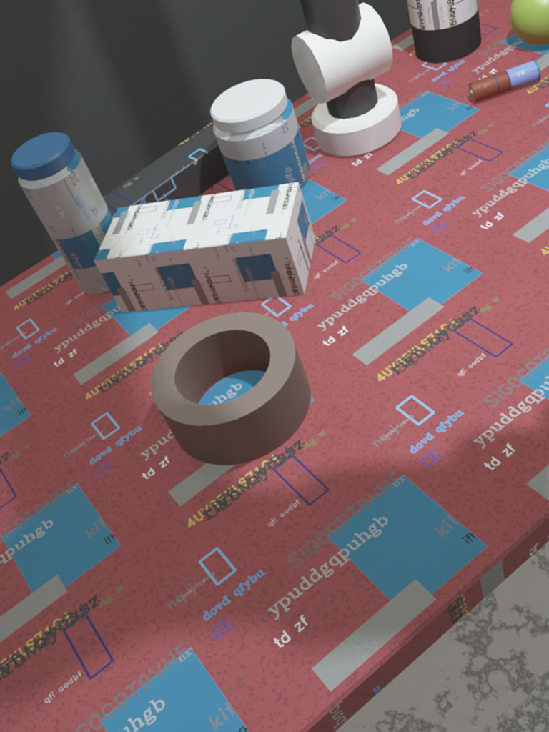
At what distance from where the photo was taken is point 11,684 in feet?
1.730

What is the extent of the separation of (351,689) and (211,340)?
28.5cm

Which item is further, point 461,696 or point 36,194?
point 461,696

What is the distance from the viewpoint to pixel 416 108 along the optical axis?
0.871 metres

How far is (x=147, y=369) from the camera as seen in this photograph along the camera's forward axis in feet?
2.301

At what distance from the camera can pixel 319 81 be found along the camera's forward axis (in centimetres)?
78.8

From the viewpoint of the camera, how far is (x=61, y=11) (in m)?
1.035

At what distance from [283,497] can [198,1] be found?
32.77 inches

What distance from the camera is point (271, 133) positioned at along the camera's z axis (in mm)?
768

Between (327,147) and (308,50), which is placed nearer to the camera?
(308,50)

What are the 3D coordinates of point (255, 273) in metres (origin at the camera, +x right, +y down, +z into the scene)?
(-0.016, -0.080, 0.702)

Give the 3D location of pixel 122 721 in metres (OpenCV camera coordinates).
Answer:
(-0.092, 0.215, 0.489)

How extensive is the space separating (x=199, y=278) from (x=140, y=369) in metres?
0.096

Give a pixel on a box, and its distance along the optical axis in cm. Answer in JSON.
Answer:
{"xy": [209, 249], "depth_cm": 69.0}

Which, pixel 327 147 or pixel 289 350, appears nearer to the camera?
pixel 289 350

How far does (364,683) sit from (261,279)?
0.357 meters

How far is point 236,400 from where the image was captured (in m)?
0.579

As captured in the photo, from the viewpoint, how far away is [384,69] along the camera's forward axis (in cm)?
80.5
